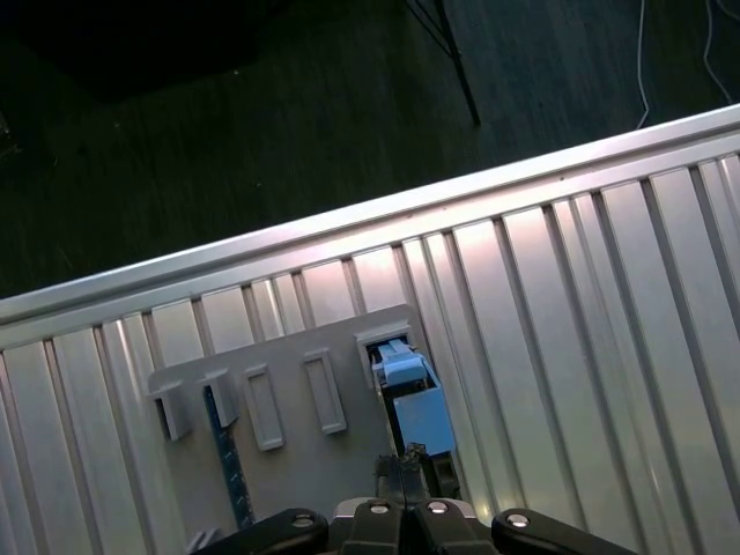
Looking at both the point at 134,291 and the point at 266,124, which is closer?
the point at 134,291

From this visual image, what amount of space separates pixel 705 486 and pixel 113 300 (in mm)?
470

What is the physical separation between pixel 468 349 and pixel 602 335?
103 mm

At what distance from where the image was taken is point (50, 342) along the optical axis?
0.349 m

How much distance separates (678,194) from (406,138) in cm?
89.4

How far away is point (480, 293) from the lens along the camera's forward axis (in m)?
0.347

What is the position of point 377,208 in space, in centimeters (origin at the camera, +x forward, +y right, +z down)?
(35.0, 0.6, -5.6)

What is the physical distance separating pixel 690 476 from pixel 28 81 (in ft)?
5.097

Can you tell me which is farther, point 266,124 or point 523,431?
point 266,124

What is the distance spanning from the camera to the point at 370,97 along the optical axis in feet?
3.883

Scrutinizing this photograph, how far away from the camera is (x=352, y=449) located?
1.090ft

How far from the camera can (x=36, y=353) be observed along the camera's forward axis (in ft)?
1.130

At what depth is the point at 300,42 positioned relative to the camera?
3.909 feet

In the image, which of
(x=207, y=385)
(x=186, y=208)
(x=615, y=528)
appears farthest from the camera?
(x=186, y=208)

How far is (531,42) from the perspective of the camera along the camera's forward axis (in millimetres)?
1203

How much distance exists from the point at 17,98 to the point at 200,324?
4.089 ft

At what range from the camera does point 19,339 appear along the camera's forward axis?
345 millimetres

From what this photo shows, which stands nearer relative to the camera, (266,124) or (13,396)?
(13,396)

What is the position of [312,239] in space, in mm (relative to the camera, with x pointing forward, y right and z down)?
(352, -44, -33)

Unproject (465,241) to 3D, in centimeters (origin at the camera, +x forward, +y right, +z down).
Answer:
(35.0, 7.3, -3.2)

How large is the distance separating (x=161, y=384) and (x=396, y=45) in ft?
3.694

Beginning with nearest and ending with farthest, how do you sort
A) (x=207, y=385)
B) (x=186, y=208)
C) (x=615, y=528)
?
(x=207, y=385) → (x=615, y=528) → (x=186, y=208)

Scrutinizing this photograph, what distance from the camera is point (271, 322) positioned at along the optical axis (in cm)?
34.5
